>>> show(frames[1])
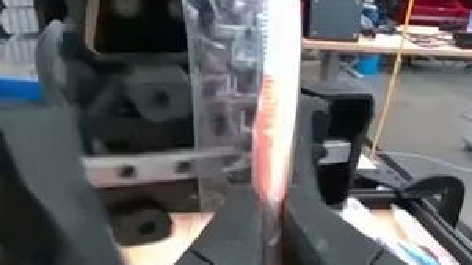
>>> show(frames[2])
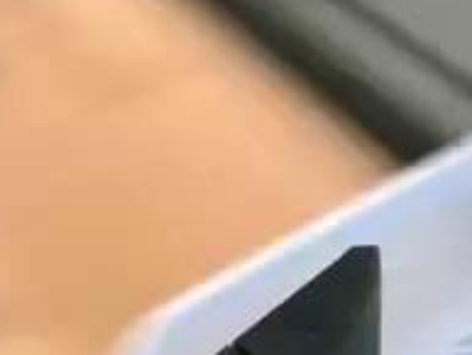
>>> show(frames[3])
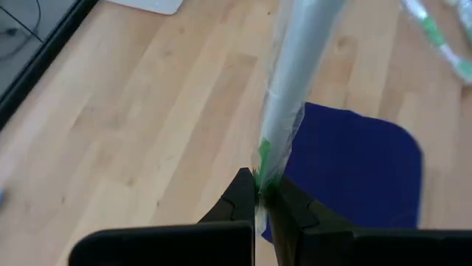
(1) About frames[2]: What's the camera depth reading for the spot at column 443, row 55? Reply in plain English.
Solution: The depth at the spot at column 443, row 55 is 73.8 inches.
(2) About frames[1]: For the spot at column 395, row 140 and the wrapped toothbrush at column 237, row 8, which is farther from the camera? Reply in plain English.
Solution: When the spot at column 395, row 140 and the wrapped toothbrush at column 237, row 8 are compared by camera distance, the farther is the spot at column 395, row 140.
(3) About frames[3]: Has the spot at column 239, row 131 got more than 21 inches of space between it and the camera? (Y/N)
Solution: N.
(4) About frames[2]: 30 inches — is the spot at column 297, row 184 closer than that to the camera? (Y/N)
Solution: Y.
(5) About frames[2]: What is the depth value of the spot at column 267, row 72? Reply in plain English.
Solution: Seen from the camera, the spot at column 267, row 72 lies at a depth of 15.9 inches.
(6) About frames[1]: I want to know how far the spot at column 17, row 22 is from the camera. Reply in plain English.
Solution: In camera coordinates, the spot at column 17, row 22 has a depth of 98.4 inches.
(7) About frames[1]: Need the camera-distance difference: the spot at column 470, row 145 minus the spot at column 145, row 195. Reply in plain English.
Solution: Taking the spot at column 145, row 195 as the reference, the spot at column 470, row 145 is farther away by 116.5 inches.
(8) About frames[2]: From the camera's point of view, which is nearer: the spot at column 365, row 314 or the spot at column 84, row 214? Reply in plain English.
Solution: Depth-wise, of the spot at column 365, row 314 and the spot at column 84, row 214, the nearer is the spot at column 365, row 314.
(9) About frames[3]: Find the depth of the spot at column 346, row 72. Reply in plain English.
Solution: The distance from the camera to the spot at column 346, row 72 comes out to 13.8 inches.
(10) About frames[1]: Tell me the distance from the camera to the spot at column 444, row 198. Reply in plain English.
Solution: The range from the camera to the spot at column 444, row 198 is 27.3 inches.
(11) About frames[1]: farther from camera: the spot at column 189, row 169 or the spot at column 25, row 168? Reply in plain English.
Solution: Of the spot at column 189, row 169 and the spot at column 25, row 168, the camera is farther from the spot at column 189, row 169.
